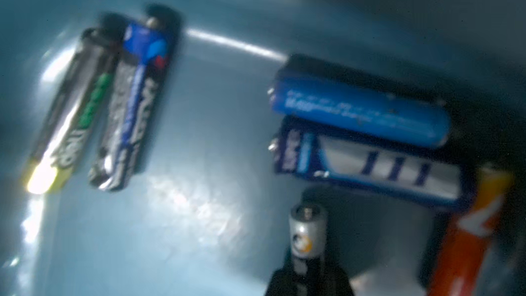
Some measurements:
[request] Actual length of the plain blue battery at (x=360, y=108), please. Report lengths in millimeters.
[reply] 42
[request] Based on this photo, what's the distance between the plain blue battery at (x=360, y=108) and the blue-silver battery at (x=133, y=105) in millimeters?
[reply] 56
[request] How far is the plain blue battery at (x=360, y=108) from where the picture was taken in millimeters?
[reply] 77
[request] Checking: how far is the red-orange battery at (x=467, y=249) from my camera right now in millimeters?
[reply] 85
[request] Estimate, in the real 3D scene, the distance from the red-orange battery at (x=467, y=249) to the blue-white battery at (x=370, y=165). Report lengths in millimeters.
[reply] 35
